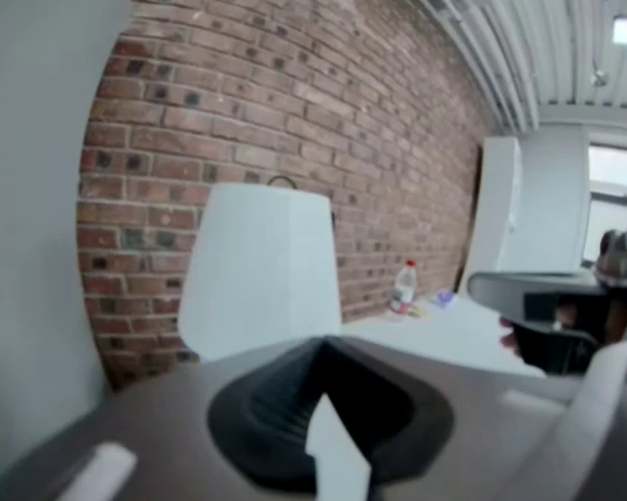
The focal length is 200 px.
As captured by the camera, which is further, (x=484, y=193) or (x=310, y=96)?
(x=484, y=193)

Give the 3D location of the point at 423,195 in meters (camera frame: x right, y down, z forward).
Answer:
(0.557, -0.276, 0.926)

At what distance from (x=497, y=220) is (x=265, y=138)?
1615mm

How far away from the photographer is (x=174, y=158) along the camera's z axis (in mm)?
393

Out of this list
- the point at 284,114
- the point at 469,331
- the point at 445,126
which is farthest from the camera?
the point at 445,126

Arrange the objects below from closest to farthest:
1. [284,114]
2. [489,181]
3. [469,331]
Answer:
[284,114]
[469,331]
[489,181]

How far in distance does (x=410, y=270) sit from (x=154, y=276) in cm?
73.5

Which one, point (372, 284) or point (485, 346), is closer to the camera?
point (485, 346)

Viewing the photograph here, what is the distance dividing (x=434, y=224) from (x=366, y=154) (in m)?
0.659

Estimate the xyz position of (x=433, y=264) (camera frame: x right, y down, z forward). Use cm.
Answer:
(74.3, 9.2, 115.8)

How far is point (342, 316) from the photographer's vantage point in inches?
32.37

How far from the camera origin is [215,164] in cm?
44.5

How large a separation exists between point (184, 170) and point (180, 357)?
520 millimetres

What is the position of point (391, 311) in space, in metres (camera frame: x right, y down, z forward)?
(0.267, 0.214, 0.669)

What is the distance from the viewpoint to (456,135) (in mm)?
1010

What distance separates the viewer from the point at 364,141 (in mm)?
655

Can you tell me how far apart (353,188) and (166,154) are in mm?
565

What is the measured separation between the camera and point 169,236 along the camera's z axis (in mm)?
433

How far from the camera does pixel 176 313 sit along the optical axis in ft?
1.582

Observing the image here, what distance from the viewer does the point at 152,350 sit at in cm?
46.2

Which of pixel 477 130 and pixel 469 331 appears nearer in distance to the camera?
pixel 469 331

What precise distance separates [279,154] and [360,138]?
315 millimetres

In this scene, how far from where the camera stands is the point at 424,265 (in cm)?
109.8
